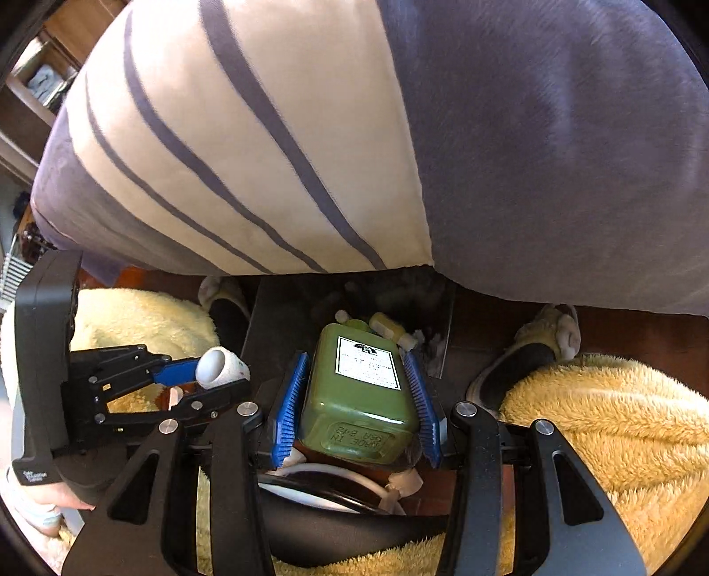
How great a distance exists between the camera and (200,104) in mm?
70

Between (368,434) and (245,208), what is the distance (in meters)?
0.127

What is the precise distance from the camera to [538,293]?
0.564 feet

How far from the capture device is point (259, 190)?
0.119 m

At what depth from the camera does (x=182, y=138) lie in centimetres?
8.5

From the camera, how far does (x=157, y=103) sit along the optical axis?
0.068m

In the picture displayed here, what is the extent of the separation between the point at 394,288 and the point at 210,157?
356 mm

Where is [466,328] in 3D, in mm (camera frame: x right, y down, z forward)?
(180, 59, 407)

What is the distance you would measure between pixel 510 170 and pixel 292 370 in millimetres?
107

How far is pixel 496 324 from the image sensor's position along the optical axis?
0.394 meters

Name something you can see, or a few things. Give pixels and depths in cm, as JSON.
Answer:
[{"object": "green rectangular bottle", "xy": [361, 394], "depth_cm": 8.9}]

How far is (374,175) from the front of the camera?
98 mm

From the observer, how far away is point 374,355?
11.5 cm

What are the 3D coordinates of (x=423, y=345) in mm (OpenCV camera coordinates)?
(106, 82, 400)

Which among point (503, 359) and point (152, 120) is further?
point (503, 359)

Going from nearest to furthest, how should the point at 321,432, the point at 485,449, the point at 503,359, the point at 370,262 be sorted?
the point at 485,449 → the point at 321,432 → the point at 370,262 → the point at 503,359

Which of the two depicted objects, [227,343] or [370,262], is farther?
[227,343]

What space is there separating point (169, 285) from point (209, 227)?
0.458 m
